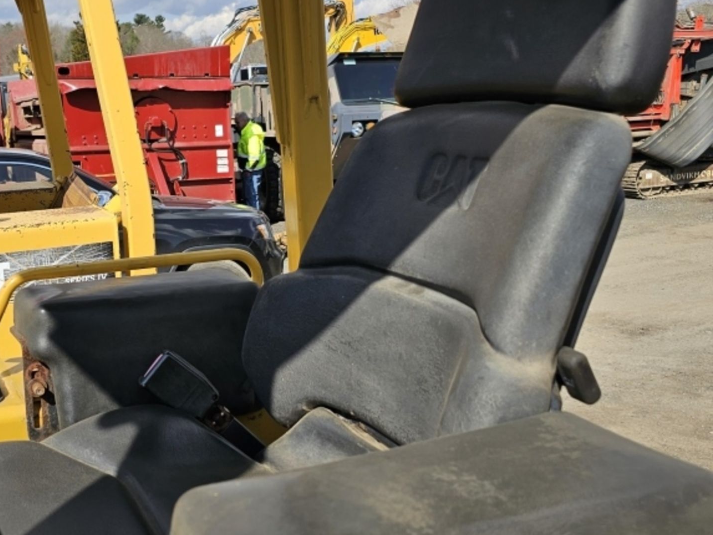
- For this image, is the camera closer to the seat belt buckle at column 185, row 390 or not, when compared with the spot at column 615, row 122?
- No.
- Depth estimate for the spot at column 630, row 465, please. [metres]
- Approximately 1.29 m.
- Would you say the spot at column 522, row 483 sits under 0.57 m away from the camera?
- No.
